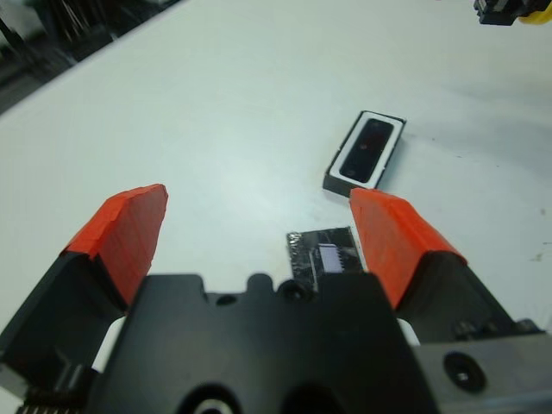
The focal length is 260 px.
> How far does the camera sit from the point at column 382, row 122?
0.27 meters
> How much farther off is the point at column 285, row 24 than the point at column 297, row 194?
0.16 meters
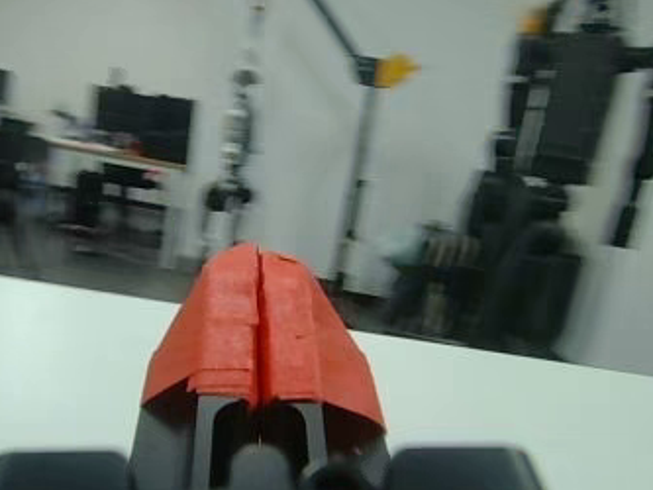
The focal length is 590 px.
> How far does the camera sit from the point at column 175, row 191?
3.50 meters
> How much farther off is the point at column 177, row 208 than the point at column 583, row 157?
1.62 meters
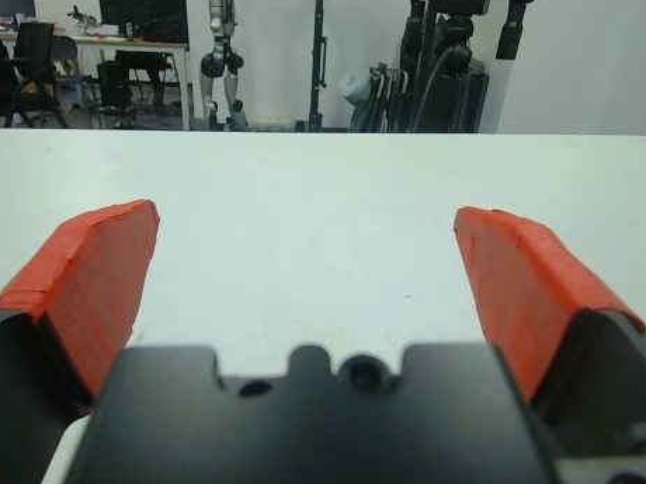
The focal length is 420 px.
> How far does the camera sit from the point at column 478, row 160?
0.51 meters
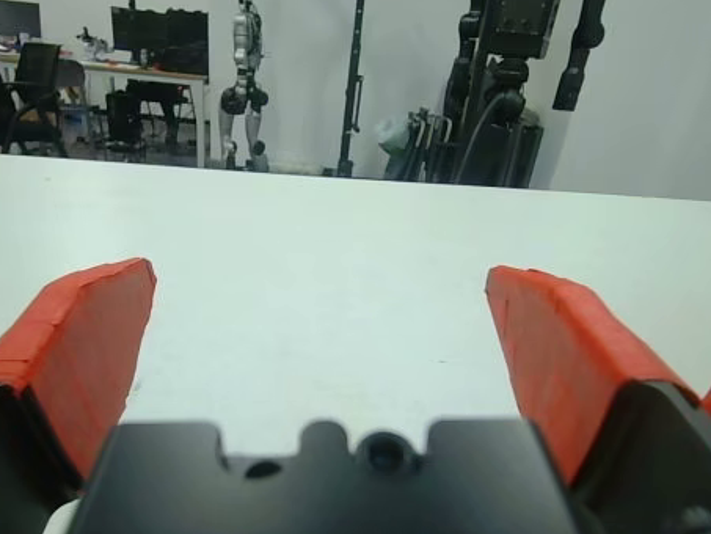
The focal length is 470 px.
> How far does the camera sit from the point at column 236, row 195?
0.46 meters
